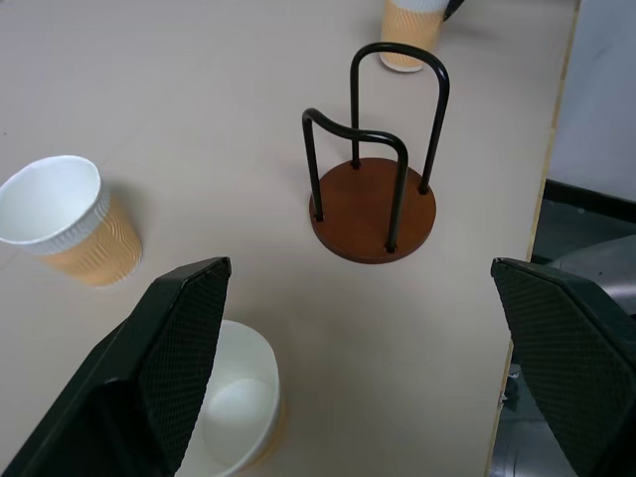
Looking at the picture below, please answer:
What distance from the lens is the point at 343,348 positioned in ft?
0.916

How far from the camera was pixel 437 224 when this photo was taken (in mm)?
325

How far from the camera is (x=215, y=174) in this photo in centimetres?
37.4

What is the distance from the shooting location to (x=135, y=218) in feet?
1.171

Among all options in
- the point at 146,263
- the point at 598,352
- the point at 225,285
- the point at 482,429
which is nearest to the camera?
the point at 598,352

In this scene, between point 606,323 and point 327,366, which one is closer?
point 606,323

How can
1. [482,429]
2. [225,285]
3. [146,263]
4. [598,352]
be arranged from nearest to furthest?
1. [598,352]
2. [225,285]
3. [482,429]
4. [146,263]

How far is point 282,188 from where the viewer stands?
0.356m

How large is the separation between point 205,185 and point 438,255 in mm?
219

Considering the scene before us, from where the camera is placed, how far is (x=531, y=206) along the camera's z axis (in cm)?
32.9

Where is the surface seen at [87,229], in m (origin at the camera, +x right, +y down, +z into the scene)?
(-0.150, -0.007, 0.253)

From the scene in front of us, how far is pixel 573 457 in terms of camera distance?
7.2 centimetres

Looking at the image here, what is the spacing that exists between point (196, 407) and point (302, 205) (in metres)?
0.275

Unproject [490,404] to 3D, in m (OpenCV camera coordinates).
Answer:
(0.112, 0.108, 0.252)

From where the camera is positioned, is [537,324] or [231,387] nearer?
[537,324]

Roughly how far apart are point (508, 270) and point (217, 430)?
0.736ft

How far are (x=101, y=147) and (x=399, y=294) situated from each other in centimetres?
34.3

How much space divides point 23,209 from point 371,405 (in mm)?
274

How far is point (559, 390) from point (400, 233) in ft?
0.785

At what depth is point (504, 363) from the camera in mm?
264

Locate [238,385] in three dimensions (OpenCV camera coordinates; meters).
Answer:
(-0.053, 0.097, 0.260)

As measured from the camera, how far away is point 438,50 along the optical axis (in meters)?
0.439

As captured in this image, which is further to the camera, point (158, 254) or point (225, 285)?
point (158, 254)
